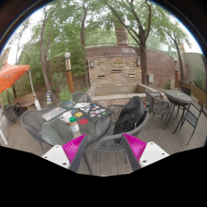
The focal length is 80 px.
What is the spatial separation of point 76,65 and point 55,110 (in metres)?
2.447

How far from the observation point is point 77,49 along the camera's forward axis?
2539 millimetres

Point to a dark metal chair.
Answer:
[114, 143]

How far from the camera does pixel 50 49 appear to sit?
2.539m

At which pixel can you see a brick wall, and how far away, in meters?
(120,66), 3.402 meters

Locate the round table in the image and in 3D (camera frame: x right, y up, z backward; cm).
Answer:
(65,125), at (-36.3, -21.0, -68.6)

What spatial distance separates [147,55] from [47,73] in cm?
526.9

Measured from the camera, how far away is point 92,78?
362.5cm

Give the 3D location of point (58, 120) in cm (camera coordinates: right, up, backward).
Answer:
(-48.2, -18.8, -76.1)

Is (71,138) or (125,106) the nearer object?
(71,138)

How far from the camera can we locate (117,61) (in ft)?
10.874

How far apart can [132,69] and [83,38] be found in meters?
2.762

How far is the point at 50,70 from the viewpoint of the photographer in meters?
3.182

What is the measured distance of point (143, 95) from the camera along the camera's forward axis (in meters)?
2.108

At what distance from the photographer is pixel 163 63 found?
126.59 inches

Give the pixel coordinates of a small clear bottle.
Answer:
[74, 126]

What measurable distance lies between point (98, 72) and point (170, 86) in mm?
4511

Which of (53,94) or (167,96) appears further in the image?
(53,94)

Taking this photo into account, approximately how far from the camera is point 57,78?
2.641 metres

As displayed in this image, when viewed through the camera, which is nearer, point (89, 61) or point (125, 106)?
point (125, 106)

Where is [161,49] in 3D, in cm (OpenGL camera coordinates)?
(337.0, 313.0, -288.8)
